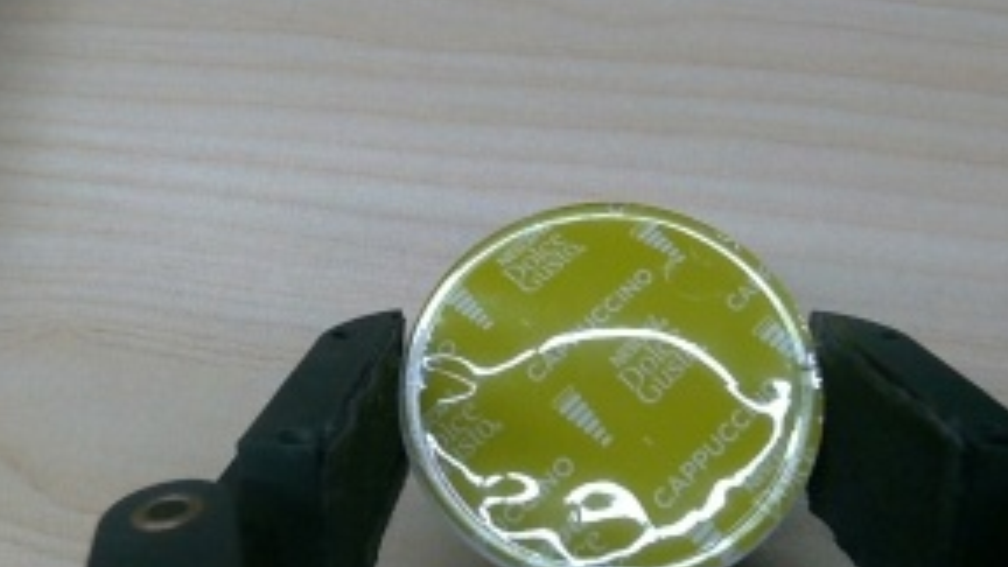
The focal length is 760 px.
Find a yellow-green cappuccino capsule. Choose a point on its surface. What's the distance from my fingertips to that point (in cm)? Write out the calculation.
Where the fingertips would meet: pixel (597, 358), depth ≈ 11.2 cm
Yellow-green cappuccino capsule: pixel (614, 397), depth ≈ 8.3 cm
Ahead = object depth - fingertip depth = 8.3 - 11.2 = -2.9 cm
Right of the fingertips ≈ -0.1 cm
Down from the fingertips ≈ 0.2 cm
Distance = sqrt(ahead^2 + right^2 + down^2) = sqrt((-2.9)^2 + (-0.1)^2 + 0.2^2) = 2.9 cm
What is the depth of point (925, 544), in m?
0.070
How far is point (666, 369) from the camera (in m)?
0.084
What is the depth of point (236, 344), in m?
0.138
